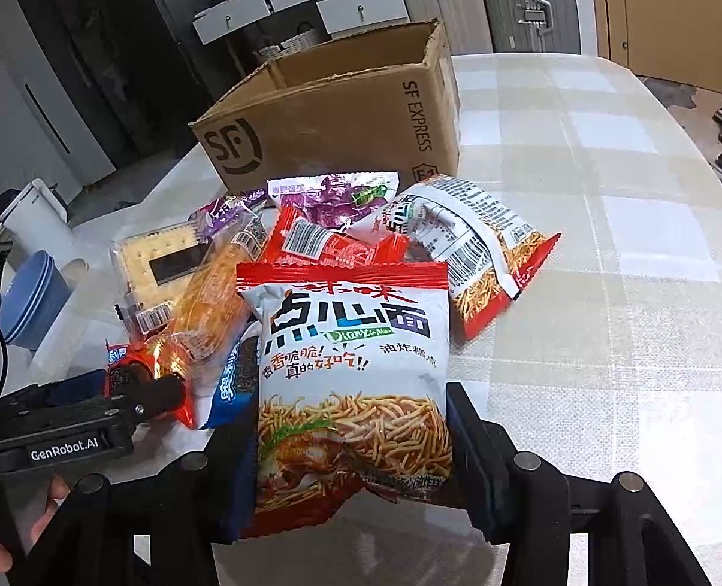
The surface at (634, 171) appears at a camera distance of 208 mm.
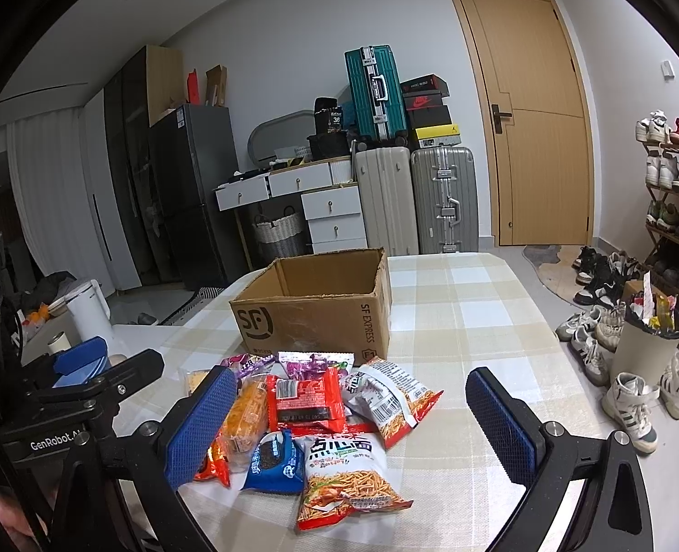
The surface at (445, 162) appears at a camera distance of 1274 mm.
